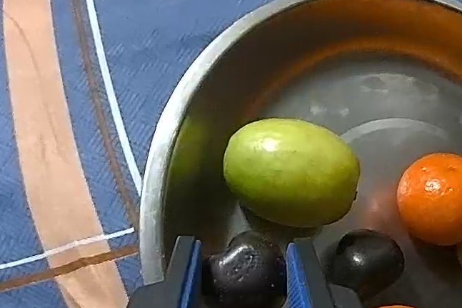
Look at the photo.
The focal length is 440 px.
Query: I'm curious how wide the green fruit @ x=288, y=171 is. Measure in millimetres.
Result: approx. 48 mm
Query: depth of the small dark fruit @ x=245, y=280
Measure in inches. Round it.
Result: approx. 4 in
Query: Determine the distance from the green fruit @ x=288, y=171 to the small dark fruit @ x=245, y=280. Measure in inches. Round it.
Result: approx. 2 in
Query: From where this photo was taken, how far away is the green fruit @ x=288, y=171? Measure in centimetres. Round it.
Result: approx. 15 cm
